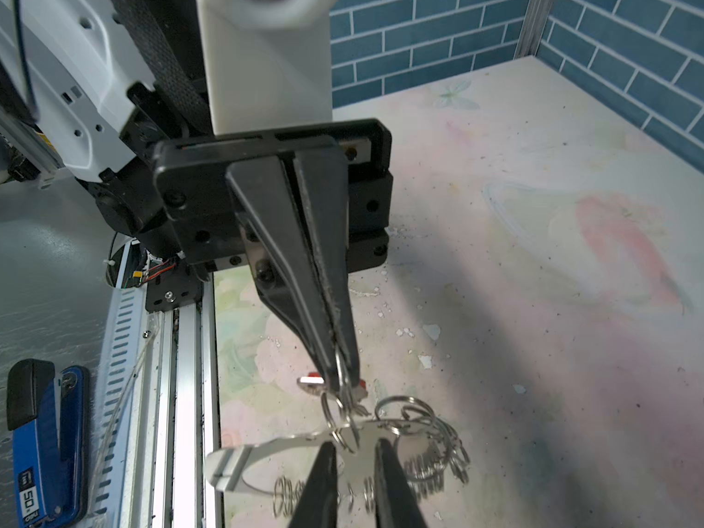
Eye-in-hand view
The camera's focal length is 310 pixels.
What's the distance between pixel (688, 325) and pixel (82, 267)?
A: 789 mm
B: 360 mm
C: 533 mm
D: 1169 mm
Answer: A
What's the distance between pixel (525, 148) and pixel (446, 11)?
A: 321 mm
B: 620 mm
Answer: A
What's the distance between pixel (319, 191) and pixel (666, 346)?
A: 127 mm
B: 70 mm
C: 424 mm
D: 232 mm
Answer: C
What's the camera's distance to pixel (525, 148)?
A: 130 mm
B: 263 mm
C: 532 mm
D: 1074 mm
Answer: C
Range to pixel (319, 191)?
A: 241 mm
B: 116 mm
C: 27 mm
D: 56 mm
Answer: B
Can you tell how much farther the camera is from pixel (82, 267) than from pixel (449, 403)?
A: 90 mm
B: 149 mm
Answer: B
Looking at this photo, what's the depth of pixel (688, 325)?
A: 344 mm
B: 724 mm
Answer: A
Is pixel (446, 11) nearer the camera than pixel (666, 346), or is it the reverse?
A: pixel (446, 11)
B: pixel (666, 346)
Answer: B
